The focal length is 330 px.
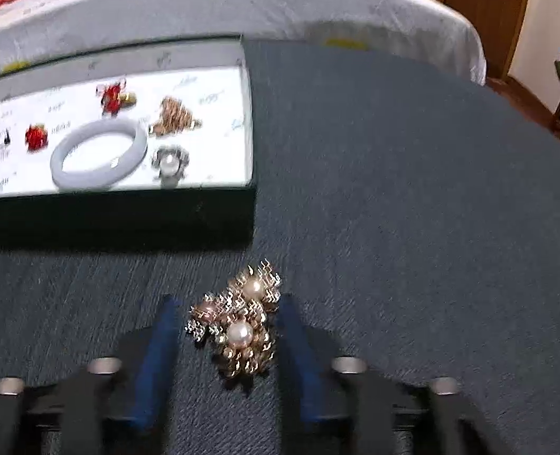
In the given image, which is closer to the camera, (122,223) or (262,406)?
(262,406)

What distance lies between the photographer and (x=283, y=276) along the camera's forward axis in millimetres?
147

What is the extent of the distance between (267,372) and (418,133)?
21.8cm

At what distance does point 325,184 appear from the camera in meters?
0.190

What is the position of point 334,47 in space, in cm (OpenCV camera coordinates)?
(8.2, -24.3, 39.4)

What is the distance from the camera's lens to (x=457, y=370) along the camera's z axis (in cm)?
12.1

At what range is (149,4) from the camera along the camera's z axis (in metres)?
0.376

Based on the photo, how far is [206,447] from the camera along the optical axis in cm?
9.6

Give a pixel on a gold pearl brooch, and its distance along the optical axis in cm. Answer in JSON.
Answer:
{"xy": [242, 326], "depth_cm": 11.0}

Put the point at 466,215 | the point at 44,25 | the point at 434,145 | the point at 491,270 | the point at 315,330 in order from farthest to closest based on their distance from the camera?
the point at 44,25 > the point at 434,145 > the point at 466,215 > the point at 491,270 > the point at 315,330

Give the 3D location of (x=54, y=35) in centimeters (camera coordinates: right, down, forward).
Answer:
(-36.1, -32.6, 37.3)

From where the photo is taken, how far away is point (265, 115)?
9.39 inches

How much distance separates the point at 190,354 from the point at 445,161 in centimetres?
21.6

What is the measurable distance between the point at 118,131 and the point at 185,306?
145 mm

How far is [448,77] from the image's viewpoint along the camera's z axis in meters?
0.367

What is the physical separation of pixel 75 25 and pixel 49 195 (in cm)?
45.9

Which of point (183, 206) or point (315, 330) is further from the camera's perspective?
point (183, 206)

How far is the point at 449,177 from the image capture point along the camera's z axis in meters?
0.209
